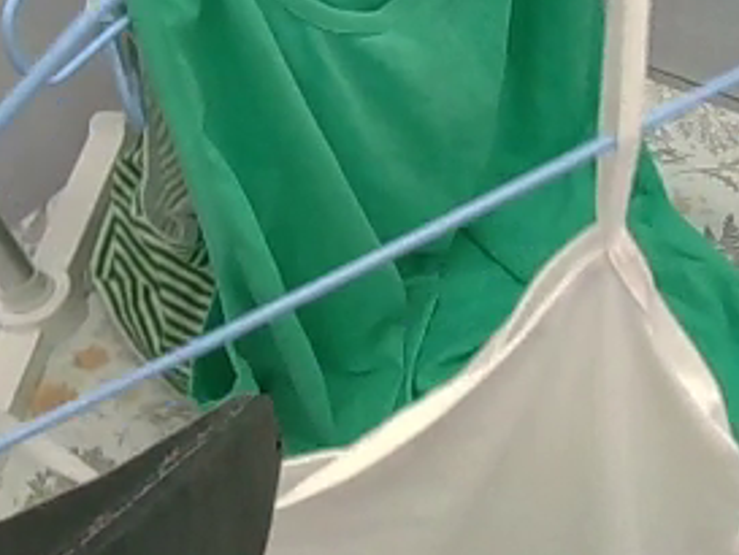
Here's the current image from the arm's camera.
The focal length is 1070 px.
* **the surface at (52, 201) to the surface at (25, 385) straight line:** 18 cm
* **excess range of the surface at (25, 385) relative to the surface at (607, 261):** 41 cm
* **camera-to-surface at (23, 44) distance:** 85 cm
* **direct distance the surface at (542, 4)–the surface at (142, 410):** 36 cm
